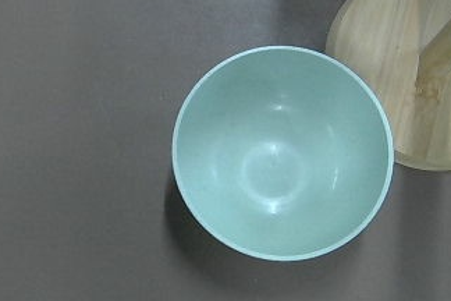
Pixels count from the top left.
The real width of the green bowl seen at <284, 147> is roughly 13 cm.
